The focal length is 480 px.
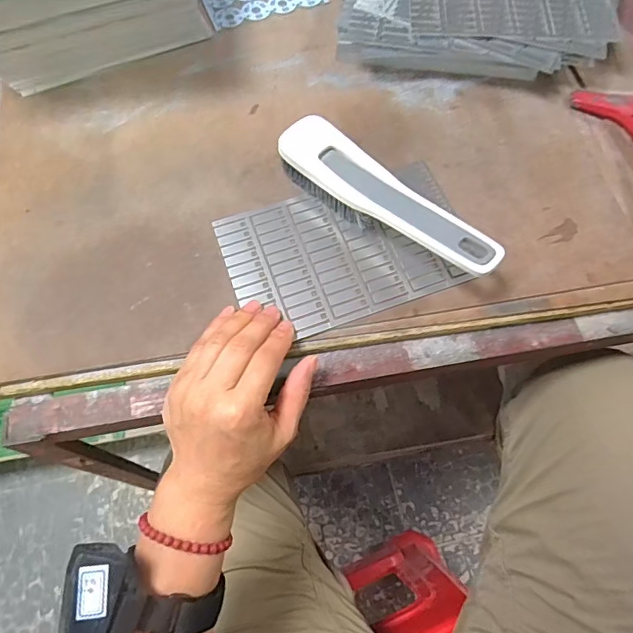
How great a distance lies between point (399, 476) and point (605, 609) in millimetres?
691

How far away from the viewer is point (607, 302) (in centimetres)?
36.6

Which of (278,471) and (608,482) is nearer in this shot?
(608,482)

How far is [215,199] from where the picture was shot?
40.1 centimetres

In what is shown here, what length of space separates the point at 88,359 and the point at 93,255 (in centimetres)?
8.7

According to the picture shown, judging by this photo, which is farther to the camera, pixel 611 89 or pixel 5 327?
pixel 611 89

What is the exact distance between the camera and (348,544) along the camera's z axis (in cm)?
98.7

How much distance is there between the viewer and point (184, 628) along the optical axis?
0.297 metres

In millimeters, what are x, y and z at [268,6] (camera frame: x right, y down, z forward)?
(-50, -327, 502)

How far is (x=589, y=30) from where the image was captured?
1.428 feet

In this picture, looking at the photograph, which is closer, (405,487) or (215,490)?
(215,490)

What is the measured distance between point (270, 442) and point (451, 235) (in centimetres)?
19.1

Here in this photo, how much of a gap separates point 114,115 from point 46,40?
0.083 m

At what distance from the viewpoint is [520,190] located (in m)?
0.407

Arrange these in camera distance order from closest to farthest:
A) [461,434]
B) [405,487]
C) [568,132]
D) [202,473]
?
[202,473] < [568,132] < [461,434] < [405,487]

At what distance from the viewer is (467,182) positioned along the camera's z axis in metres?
0.408

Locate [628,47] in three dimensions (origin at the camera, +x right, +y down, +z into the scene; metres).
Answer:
(0.310, -0.267, 0.472)

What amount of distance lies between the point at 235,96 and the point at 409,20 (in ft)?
0.581

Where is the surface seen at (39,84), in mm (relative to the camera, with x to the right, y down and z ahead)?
(-262, -219, 449)

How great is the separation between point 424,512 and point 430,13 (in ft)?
2.969

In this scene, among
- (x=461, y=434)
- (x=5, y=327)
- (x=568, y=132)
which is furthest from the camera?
(x=461, y=434)

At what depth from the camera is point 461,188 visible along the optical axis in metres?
0.406

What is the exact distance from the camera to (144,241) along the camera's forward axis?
1.257ft
